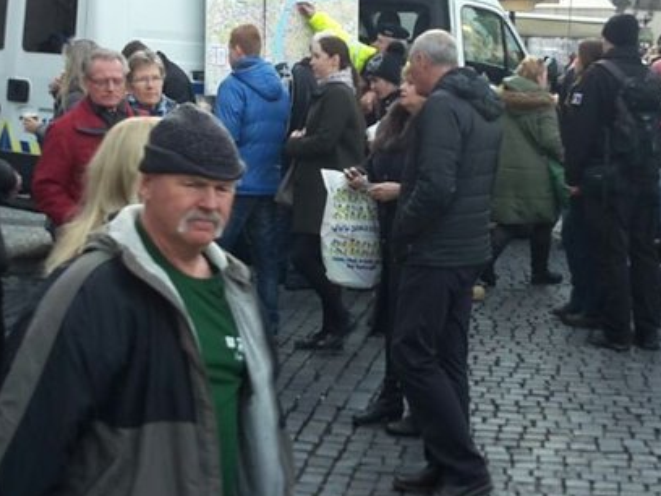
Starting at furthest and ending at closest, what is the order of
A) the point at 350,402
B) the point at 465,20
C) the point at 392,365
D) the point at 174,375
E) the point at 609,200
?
the point at 465,20
the point at 609,200
the point at 350,402
the point at 392,365
the point at 174,375

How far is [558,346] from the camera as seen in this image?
32.1 ft

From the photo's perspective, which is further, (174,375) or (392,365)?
(392,365)

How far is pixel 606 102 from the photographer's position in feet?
31.2

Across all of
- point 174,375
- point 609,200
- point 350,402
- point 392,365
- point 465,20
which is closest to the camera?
point 174,375

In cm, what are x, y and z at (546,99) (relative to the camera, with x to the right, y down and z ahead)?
(150, -103, 1076)

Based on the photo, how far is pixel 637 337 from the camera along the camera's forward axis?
9.82 metres

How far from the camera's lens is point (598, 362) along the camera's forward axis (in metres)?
9.29

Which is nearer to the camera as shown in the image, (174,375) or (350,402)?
(174,375)

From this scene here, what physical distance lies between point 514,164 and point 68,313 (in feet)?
25.9

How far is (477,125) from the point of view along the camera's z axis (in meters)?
6.57

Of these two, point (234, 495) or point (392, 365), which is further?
point (392, 365)

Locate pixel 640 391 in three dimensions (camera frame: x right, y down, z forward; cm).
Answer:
(169, 78, 856)

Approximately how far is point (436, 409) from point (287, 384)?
2.20 m

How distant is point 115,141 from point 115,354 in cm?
99

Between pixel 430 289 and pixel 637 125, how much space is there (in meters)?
3.42

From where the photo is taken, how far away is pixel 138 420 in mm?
3076

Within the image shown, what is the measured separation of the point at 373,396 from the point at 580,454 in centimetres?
139

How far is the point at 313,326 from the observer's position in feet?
33.4

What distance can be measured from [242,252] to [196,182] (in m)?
7.15

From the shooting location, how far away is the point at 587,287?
1061 centimetres

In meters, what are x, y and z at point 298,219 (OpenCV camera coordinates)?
(-0.19, -0.17, 9.32)

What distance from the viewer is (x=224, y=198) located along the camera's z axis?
10.6 feet
